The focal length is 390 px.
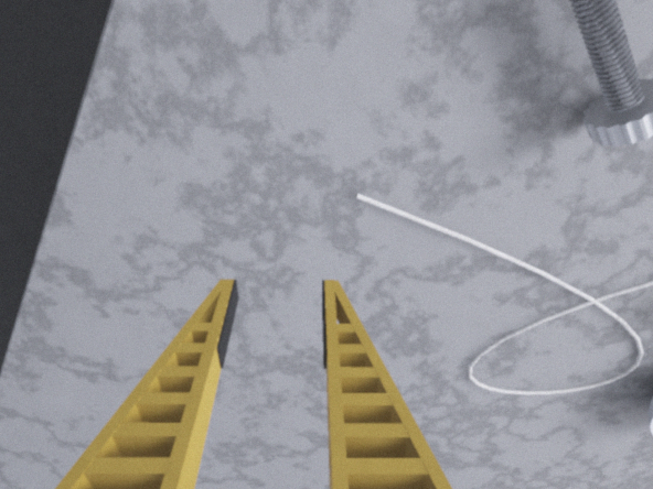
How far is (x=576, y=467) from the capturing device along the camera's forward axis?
1.542ft

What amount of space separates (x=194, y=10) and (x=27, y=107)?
1.005 meters

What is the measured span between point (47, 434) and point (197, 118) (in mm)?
420

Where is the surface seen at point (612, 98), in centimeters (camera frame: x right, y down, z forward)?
(14.5, -7.4, 20.4)

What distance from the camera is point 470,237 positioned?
0.280 meters

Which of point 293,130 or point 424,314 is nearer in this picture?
point 293,130

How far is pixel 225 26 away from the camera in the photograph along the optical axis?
20.1 centimetres

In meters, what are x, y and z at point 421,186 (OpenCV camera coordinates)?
(0.062, -0.037, 0.256)

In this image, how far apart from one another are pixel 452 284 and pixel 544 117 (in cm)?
13.2

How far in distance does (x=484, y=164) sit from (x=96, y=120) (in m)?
0.237

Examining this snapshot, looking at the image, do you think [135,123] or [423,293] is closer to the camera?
[135,123]

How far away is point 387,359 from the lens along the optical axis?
0.357 meters

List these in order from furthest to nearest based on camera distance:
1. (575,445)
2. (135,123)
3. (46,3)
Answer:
(46,3) → (575,445) → (135,123)

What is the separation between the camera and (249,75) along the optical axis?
0.215 metres

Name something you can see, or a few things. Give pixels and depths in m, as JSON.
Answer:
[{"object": "bolt", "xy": [614, 68], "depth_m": 0.191}]

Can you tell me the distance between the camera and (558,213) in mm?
269

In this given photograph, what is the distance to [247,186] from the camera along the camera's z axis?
255 millimetres

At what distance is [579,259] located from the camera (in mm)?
292
